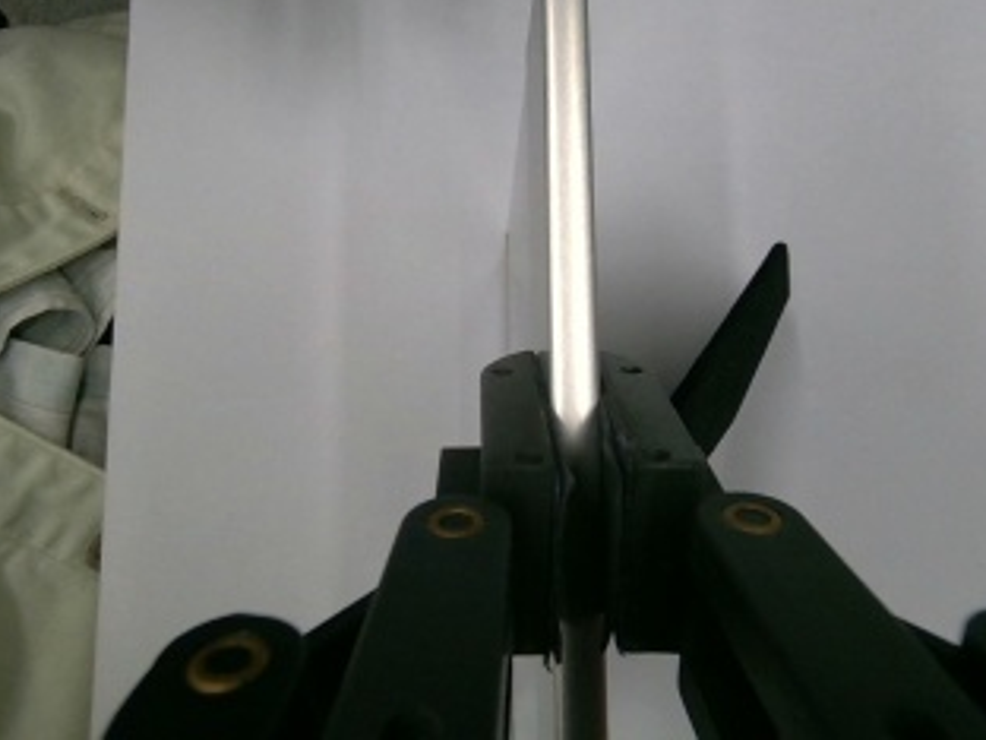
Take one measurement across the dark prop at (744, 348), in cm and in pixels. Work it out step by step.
Actual size ≈ 1.8 cm
Opposite edges: (716, 329), (760, 359)
Size in the image = √((760 − 716)² + (359 − 329)²) = 53 px
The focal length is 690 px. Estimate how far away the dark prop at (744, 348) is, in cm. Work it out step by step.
Distance = focal length × actual size ÷ size in the image = 690 × 1.8 ÷ 53 = 23.4 cm
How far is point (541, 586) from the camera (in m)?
0.08
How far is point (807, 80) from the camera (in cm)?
24.3
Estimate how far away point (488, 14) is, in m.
0.25
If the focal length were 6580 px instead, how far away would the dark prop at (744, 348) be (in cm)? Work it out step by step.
Distance = focal length × actual size ÷ size in the image = 6580 × 1.8 ÷ 53 = 223.5 cm
